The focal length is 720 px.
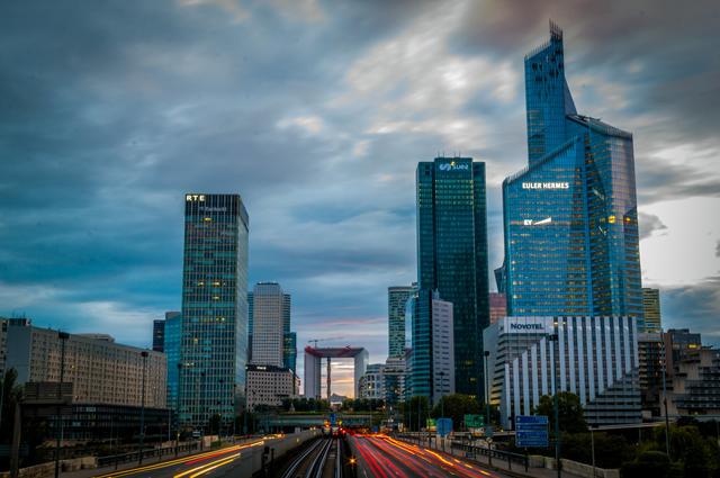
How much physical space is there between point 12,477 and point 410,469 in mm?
39601

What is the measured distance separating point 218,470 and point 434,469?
74.5 ft

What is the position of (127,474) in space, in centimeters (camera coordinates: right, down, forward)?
(-2138, 2164, 6594)

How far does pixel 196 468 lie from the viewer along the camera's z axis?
72625 millimetres

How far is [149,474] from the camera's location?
66.1 metres

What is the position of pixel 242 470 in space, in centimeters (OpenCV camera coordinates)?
(-750, 1479, 4572)

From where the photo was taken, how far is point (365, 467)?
256 feet

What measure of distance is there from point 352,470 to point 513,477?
16504mm

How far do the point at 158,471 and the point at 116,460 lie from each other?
5964 mm

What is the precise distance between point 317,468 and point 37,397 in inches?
1385

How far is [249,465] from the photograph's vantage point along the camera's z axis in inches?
1774

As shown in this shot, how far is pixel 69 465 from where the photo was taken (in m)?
68.9

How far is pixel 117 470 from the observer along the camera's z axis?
70.4 m

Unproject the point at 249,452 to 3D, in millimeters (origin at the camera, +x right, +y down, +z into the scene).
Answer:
(-7463, 14396, 48250)

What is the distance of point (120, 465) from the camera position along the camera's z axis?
258 feet

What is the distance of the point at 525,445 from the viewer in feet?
240

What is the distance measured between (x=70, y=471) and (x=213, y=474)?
1518cm

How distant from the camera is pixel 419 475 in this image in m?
67.6
